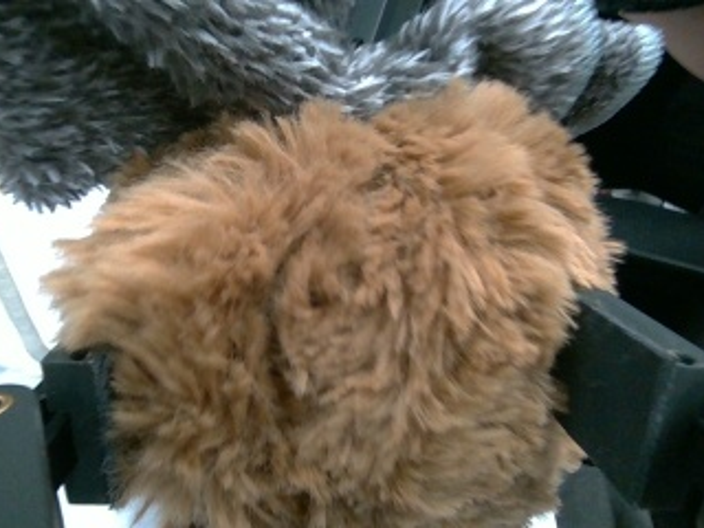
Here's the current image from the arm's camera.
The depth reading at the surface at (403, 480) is 0.074 m.
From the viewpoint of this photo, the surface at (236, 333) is 0.069 m away.
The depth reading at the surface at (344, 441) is 0.071 m.
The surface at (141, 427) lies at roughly 0.070 m from the camera.
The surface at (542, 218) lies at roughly 0.081 m from the camera.
